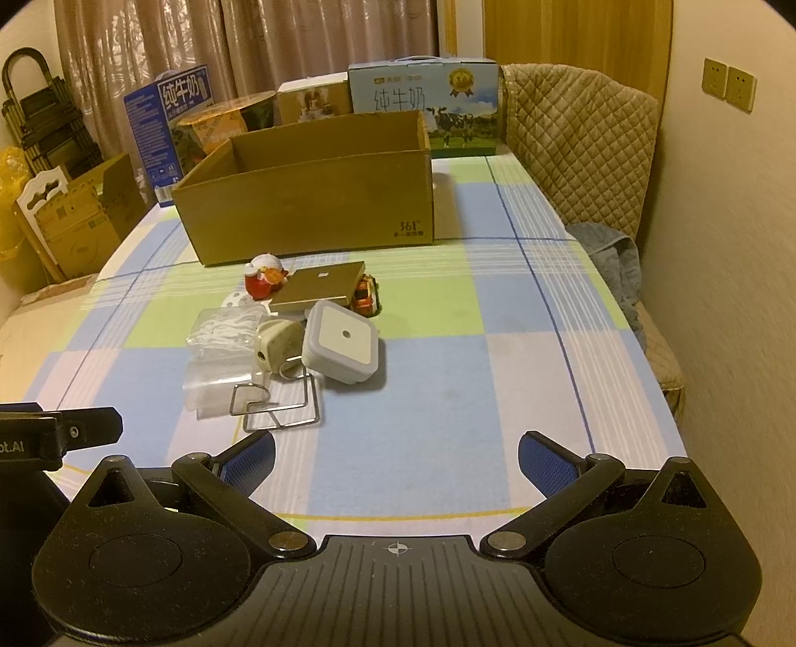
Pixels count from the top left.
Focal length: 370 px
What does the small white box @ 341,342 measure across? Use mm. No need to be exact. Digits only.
66
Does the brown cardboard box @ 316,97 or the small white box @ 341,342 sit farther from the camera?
brown cardboard box
